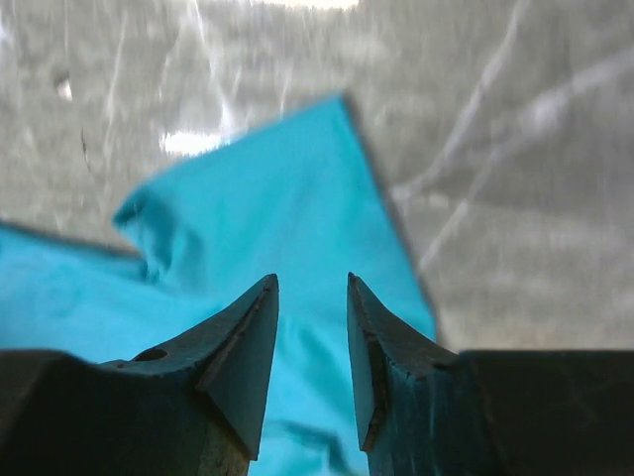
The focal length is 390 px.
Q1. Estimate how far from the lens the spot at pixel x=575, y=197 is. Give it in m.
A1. About 0.170 meters.

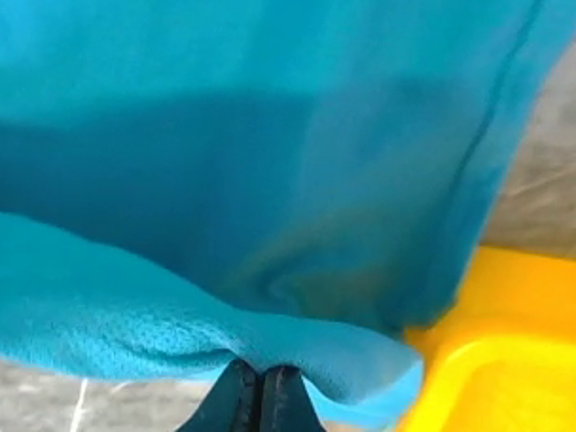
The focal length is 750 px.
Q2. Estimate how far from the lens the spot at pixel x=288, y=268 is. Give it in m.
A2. About 0.255 meters.

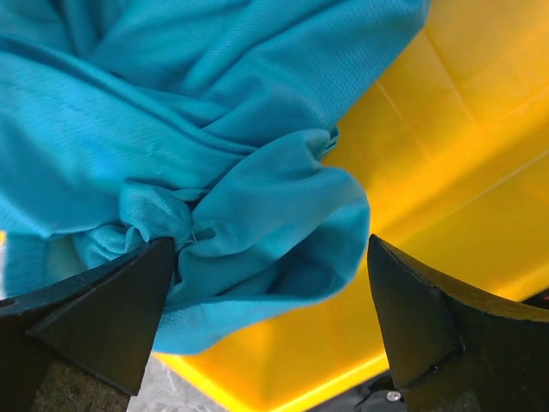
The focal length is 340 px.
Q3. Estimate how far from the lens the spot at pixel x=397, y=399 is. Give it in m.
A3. About 0.255 meters.

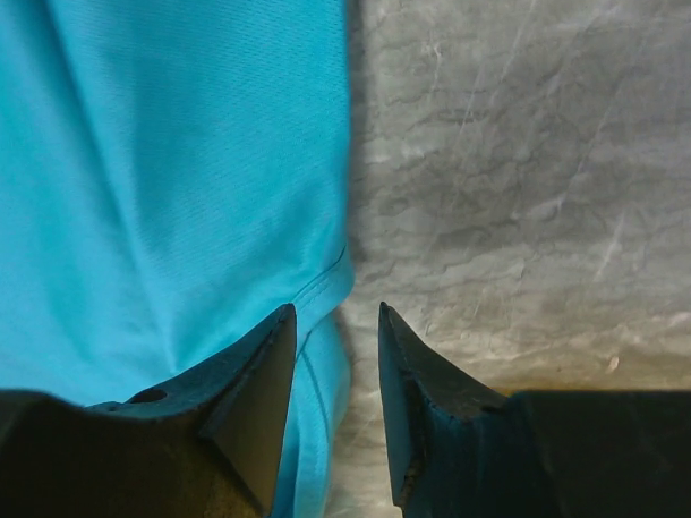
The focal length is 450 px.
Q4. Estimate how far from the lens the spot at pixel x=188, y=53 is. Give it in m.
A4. About 0.131 meters.

